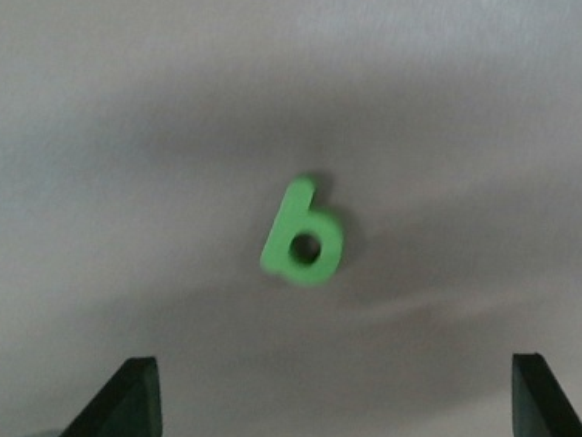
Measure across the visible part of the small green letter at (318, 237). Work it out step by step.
True size ~ 2.4 cm
Opposite edges: (274, 219), (343, 247)
Size in pixels = sqrt((343 - 274)**2 + (247 - 219)**2) = 74 px
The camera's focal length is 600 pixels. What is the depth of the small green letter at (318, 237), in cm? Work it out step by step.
Distance from the camera = focal length * true size / size in pixels = 600 * 2.4 / 74 = 19.5 cm
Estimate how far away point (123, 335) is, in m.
0.203
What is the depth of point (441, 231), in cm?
19.5
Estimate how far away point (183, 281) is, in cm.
20.0
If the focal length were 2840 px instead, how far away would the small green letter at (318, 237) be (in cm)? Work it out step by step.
Distance from the camera = focal length * true size / size in pixels = 2840 * 2.4 / 74 = 92.1 cm
